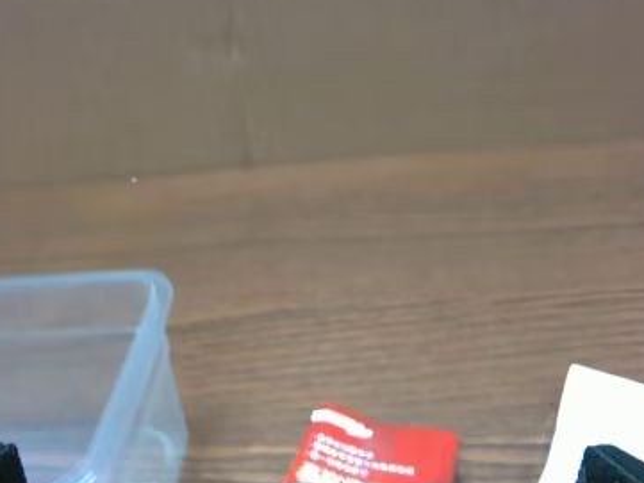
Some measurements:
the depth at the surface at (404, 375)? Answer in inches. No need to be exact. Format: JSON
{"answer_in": 13}

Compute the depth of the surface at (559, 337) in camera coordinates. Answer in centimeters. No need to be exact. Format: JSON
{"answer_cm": 36}

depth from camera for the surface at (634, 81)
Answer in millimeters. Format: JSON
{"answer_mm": 576}

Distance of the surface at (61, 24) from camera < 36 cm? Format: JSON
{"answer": false}

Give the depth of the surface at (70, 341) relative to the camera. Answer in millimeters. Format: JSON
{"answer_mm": 297}

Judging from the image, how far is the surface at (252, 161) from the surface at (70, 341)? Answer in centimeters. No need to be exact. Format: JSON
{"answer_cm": 36}

